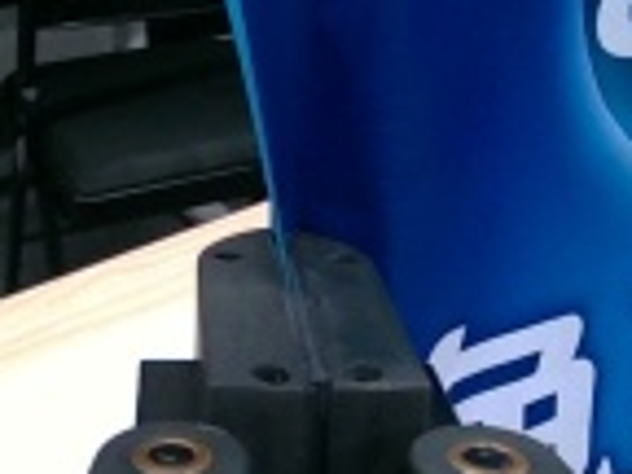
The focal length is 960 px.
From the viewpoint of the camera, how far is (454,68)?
111 millimetres

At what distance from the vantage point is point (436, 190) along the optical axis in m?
0.117

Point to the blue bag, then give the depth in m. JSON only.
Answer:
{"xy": [625, 182], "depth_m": 0.136}

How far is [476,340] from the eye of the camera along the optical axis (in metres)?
0.134

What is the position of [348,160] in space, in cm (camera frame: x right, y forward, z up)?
(0.3, 10.9, 0.8)

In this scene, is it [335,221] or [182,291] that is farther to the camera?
[182,291]

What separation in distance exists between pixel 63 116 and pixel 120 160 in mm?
151

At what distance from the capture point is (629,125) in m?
0.135

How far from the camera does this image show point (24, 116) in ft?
3.844

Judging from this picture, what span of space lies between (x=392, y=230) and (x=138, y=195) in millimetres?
1096

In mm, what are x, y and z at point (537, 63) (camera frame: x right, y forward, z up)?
(29, 131, 23)

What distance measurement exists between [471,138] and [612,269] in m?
0.040

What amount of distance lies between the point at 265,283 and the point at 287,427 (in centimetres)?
2.4

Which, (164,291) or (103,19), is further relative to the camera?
(103,19)

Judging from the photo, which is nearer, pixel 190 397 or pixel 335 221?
pixel 190 397

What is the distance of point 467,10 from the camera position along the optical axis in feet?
0.366

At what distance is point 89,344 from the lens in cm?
51.0

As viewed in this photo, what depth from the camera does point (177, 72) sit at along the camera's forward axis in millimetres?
1409
